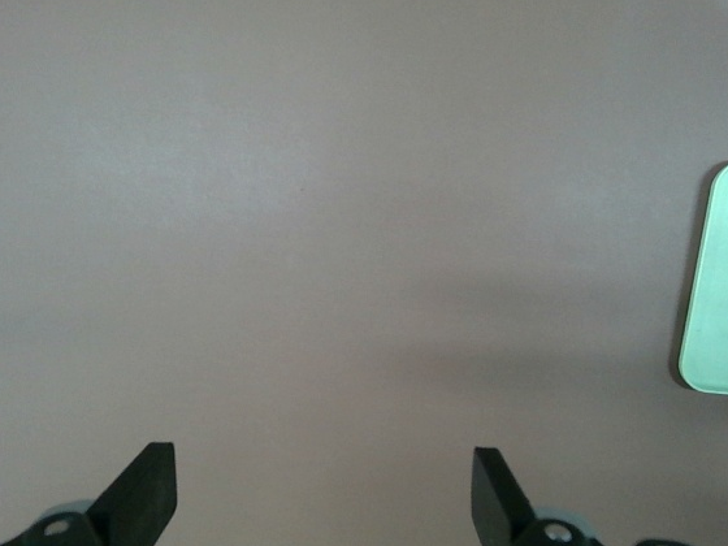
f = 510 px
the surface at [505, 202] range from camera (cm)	57
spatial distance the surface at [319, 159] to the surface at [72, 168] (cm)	28
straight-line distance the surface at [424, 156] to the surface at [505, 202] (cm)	10
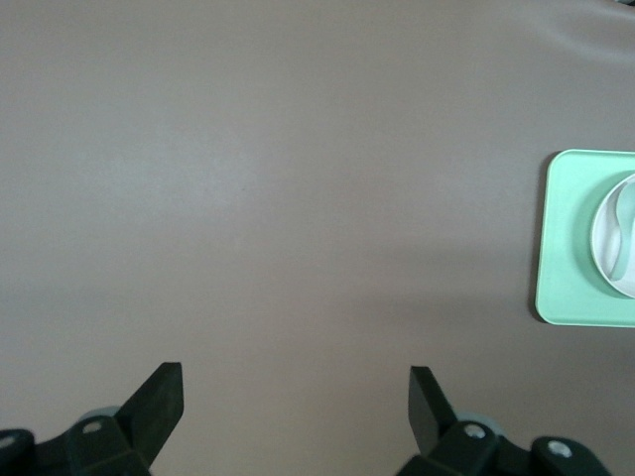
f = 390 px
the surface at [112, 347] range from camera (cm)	59
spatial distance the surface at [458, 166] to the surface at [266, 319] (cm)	37
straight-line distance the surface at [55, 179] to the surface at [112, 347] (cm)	27
